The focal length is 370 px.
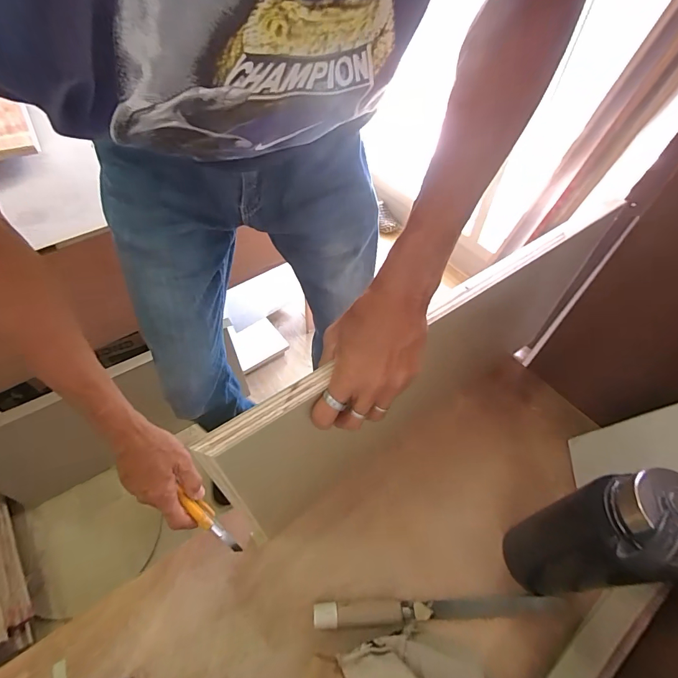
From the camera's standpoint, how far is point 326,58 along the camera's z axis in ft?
0.715

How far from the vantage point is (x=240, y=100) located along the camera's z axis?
227 mm

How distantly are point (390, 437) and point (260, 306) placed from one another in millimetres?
852

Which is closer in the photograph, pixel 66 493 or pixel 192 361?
pixel 192 361

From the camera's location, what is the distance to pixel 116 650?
43.1 cm

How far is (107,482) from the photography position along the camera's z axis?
100.5 centimetres

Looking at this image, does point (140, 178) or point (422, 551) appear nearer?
point (140, 178)

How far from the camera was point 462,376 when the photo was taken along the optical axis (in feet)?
2.318

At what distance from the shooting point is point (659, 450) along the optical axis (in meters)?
0.506

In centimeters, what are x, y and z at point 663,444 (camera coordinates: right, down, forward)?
(44.6, 14.5, 50.5)

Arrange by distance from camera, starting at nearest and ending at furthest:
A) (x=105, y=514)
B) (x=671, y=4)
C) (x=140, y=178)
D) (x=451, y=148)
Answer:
(x=451, y=148), (x=140, y=178), (x=671, y=4), (x=105, y=514)

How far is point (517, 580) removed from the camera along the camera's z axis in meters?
0.490

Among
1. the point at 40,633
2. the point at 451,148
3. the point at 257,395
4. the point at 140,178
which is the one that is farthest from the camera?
the point at 257,395

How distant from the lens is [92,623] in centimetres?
45.3

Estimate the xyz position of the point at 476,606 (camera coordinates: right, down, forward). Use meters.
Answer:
(0.179, 0.349, 0.479)

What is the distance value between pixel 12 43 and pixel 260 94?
0.387 feet

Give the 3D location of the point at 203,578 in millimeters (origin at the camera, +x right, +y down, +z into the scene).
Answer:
(-178, 313, 480)

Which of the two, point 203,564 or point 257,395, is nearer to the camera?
point 203,564

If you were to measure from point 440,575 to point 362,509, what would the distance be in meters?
0.129

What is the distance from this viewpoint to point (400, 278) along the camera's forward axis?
1.003 feet

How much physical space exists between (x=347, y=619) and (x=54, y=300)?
48.5 cm

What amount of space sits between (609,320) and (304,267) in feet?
2.027

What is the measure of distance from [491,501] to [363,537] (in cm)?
21.0
